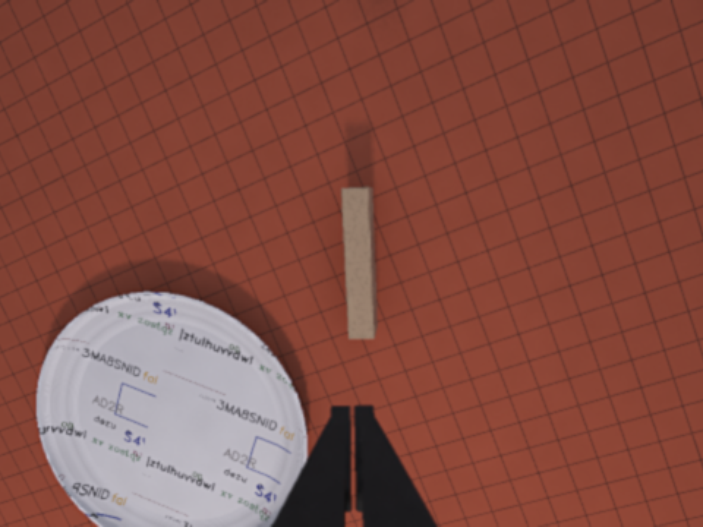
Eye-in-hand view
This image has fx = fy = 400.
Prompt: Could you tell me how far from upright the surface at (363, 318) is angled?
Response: About 89°.

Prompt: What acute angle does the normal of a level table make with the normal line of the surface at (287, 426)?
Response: About 16°.

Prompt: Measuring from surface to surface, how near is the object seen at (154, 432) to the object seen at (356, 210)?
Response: About 4.6 centimetres.

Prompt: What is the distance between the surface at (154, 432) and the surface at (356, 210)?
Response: About 19.7 centimetres.

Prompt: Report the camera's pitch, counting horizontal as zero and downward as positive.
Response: About 78°.

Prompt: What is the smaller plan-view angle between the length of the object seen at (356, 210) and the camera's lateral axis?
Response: About 87°.

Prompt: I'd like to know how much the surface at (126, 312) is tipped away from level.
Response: About 19°.

